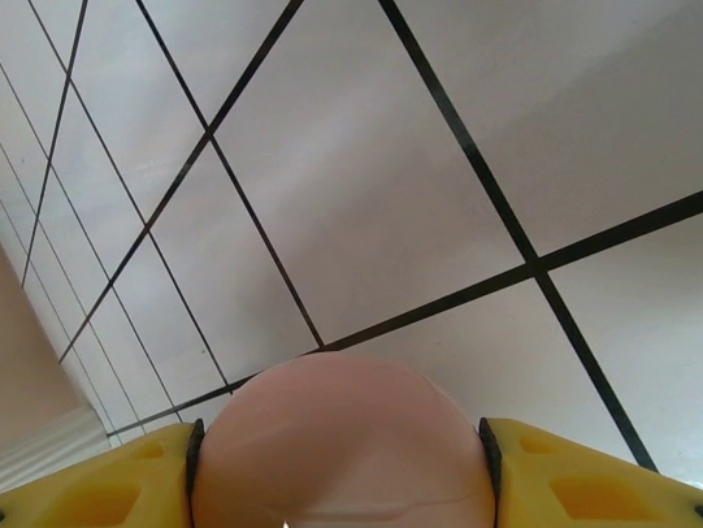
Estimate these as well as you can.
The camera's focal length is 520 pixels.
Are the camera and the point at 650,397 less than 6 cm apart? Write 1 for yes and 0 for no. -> 0
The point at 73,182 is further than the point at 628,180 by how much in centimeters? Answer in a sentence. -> Relative to the camera, the point at 73,182 is deeper than the point at 628,180 by 23.4 cm.
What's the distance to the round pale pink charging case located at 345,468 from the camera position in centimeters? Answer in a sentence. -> From the lens, the round pale pink charging case located at 345,468 is about 7.7 cm away.
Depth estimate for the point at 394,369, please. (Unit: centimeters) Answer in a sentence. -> The point at 394,369 appears at a camera distance of 9.2 cm.
